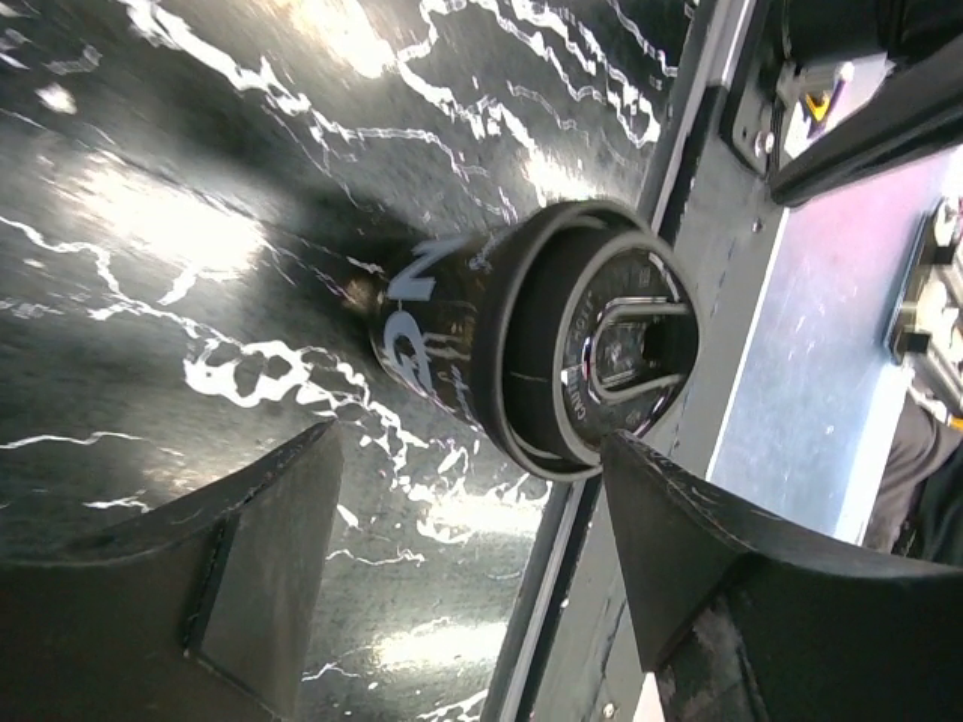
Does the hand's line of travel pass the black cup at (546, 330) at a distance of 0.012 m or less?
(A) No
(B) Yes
(A) No
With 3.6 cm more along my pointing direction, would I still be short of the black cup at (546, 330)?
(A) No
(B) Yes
(A) No
